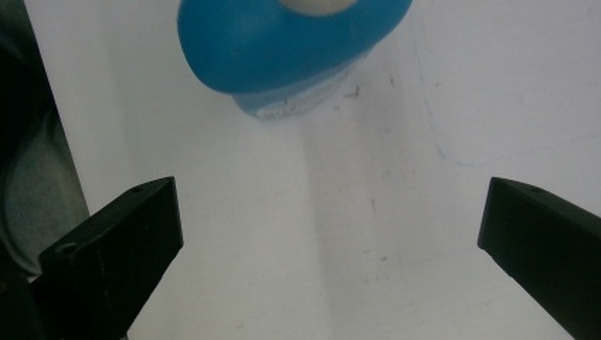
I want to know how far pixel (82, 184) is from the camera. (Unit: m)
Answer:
0.257
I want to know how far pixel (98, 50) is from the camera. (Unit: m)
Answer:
0.249
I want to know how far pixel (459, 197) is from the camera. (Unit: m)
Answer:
0.266
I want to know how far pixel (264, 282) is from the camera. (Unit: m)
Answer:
0.269
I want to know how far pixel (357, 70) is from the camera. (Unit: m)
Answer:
0.255
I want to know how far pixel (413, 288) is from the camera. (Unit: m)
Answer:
0.271
